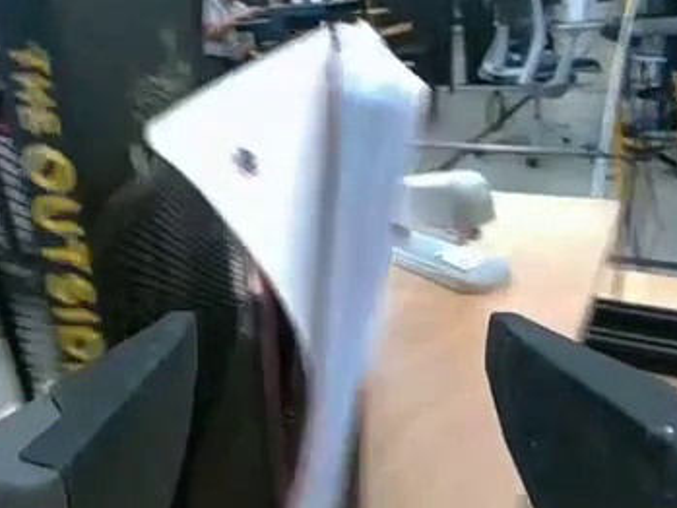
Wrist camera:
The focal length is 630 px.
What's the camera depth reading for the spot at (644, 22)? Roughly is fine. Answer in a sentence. In this image, the depth of the spot at (644, 22) is roughly 85 cm.
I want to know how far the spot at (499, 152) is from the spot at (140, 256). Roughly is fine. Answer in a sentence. The Euclidean distance from the spot at (499, 152) to the spot at (140, 256) measures 370 cm.
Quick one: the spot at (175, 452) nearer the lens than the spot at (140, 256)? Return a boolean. True
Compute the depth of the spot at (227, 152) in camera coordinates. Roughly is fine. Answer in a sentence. From where the picture was taken, the spot at (227, 152) is about 13 cm away.
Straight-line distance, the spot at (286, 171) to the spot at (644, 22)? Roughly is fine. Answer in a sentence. The Euclidean distance from the spot at (286, 171) to the spot at (644, 22) measures 87 cm.
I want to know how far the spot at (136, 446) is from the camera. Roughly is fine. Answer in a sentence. Looking through the camera, the spot at (136, 446) is about 8 cm away.
